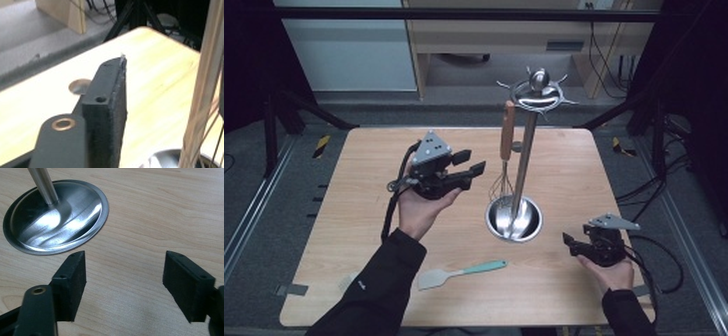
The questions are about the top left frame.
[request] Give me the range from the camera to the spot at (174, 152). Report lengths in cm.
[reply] 38.2 centimetres from the camera.
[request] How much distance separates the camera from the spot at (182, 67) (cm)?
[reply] 53.7 centimetres or so.
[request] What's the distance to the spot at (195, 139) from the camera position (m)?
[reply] It's roughly 0.254 metres from the lens.
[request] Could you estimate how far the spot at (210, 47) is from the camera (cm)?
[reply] About 18.8 centimetres from the camera.
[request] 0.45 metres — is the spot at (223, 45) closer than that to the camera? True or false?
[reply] True
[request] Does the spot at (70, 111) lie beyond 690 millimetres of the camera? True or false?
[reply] False
